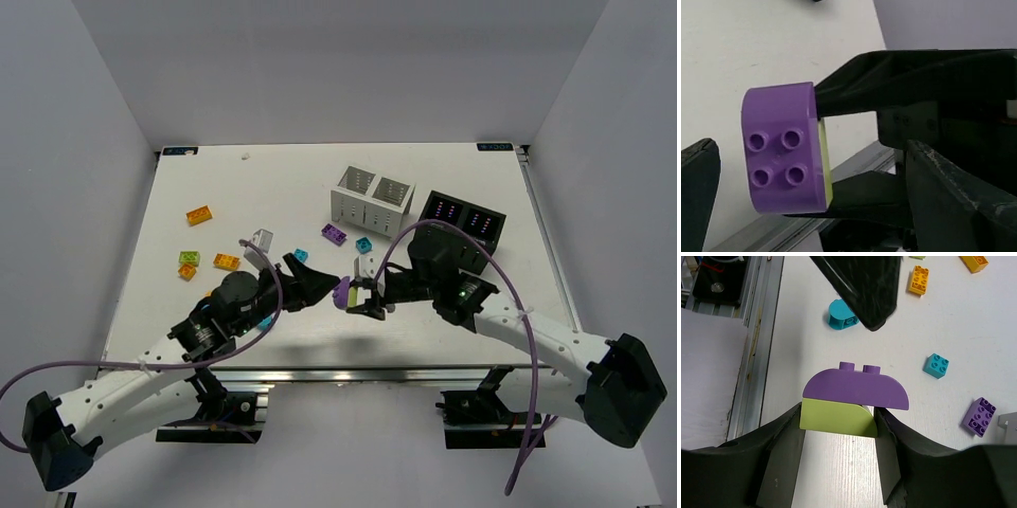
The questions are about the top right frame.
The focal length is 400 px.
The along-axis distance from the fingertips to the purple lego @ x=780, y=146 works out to 1.8 cm.
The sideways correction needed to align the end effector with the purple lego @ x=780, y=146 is 1.5 cm left.
